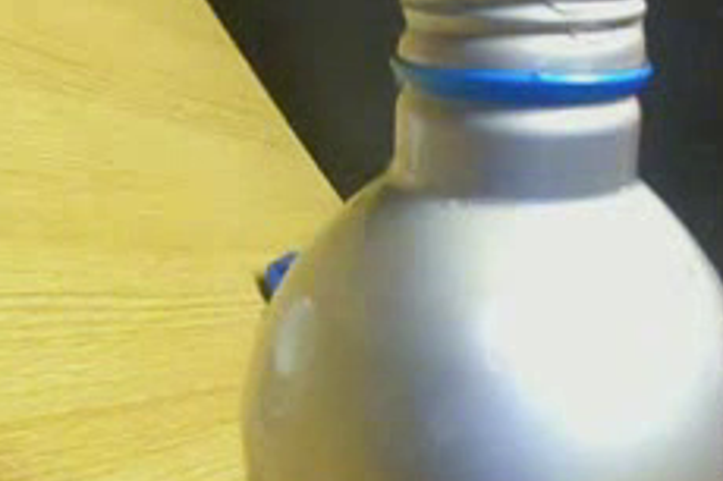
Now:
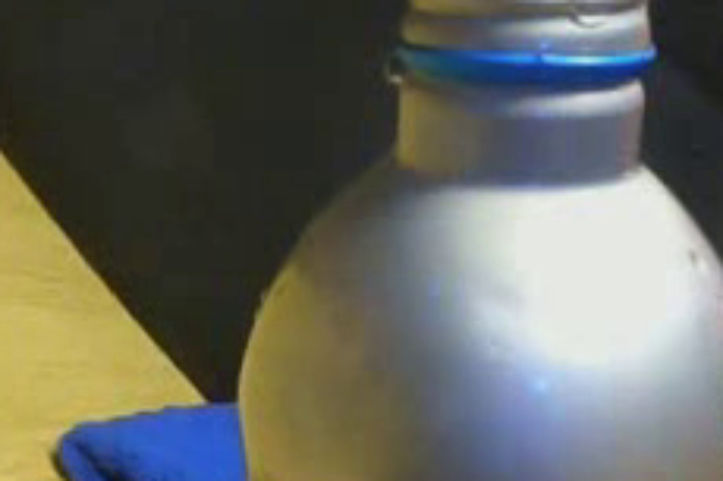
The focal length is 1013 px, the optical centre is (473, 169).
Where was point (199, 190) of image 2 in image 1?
hidden
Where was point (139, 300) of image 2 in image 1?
[323, 145]
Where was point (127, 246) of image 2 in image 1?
[315, 97]
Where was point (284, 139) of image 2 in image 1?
hidden
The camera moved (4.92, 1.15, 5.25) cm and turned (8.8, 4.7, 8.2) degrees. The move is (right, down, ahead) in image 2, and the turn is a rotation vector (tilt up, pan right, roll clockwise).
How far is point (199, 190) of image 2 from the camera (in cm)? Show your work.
In image 1: hidden, so can't triangulate
Estimated depth ≈ 51.8 cm
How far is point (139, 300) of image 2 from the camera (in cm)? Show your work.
In image 1: (323, 145)
Lens distortion: too large to triangulate
Estimated depth ≈ 53.4 cm
